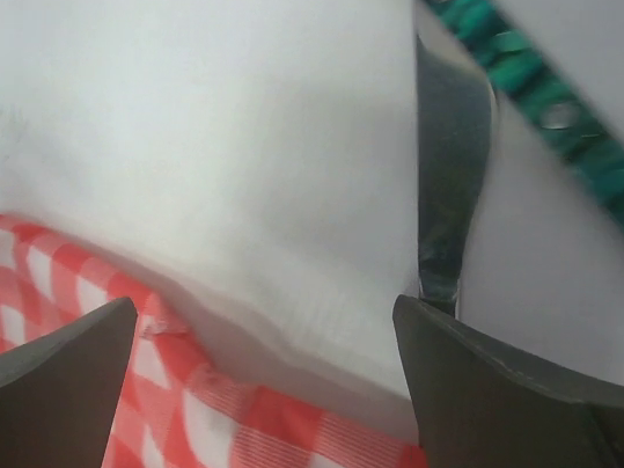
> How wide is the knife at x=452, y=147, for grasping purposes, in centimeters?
~1.9 centimeters.
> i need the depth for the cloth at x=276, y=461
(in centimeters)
~17.2 centimeters.
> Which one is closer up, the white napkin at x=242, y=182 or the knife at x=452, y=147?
The knife.
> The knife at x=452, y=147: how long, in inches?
~2.7 inches.
